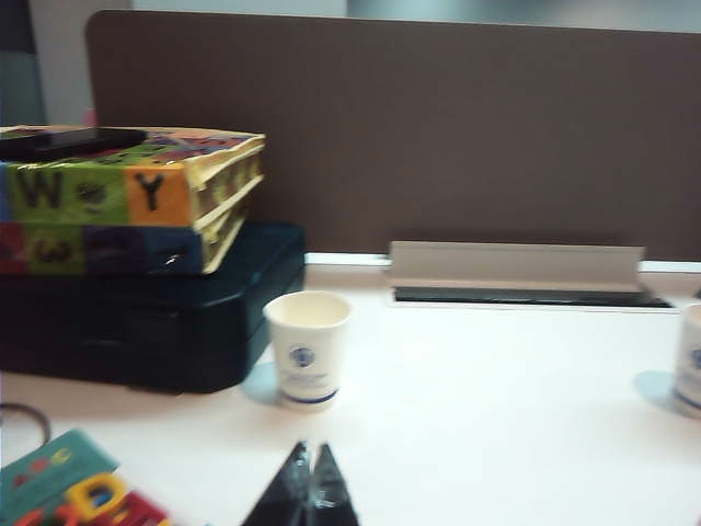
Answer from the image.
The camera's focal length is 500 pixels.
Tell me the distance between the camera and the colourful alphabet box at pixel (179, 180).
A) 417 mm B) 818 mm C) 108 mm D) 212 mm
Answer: A
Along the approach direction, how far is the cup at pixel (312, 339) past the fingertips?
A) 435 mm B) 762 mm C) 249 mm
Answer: C
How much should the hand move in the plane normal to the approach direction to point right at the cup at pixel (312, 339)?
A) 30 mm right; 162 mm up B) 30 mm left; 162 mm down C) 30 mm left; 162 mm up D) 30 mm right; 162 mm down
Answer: B
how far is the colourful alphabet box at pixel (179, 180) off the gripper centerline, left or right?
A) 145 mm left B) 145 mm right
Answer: A
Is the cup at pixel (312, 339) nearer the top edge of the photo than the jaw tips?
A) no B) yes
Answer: B
